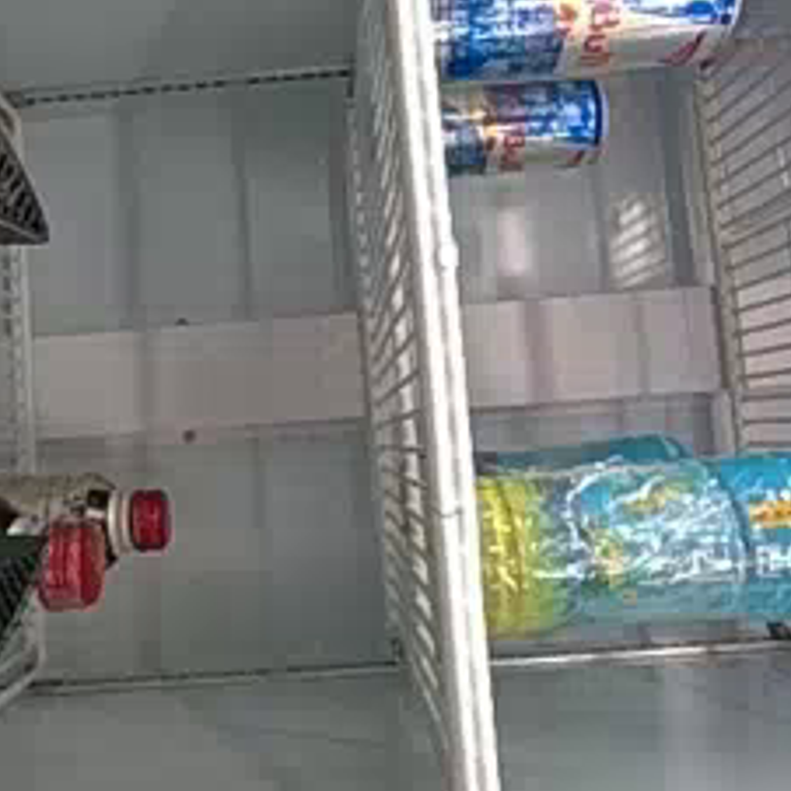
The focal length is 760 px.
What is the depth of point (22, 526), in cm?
33.0
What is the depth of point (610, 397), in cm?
59.2
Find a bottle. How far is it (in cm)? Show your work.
Pixel: (743, 537)
Opposite edges: (716, 460), (726, 617)
Size in pixels = √((726 - 716)² + (617 - 460)²) = 157 px
Physical size ≈ 6.3 cm
Distance = focal length · physical size / size in pixels = 760 · 6.3 / 157 = 30.5 cm
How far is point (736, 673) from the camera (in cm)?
50.9
